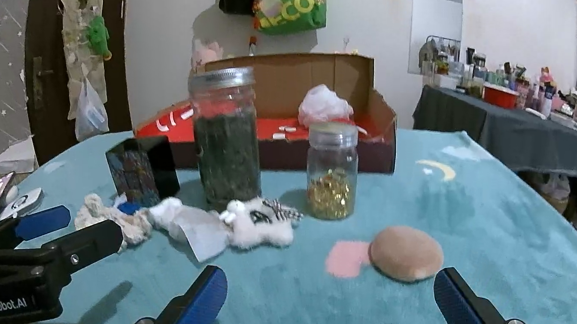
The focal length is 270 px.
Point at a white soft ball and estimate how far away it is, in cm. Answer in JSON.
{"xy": [325, 106], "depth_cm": 44.3}
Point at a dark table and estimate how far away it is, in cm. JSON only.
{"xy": [523, 132], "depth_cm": 69.4}
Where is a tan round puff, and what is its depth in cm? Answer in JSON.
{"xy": [406, 252], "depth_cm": 17.6}
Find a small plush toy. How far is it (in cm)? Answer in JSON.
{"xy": [257, 224], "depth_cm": 19.8}
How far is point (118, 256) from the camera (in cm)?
16.6
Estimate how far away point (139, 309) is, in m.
0.128
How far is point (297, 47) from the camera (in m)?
1.200
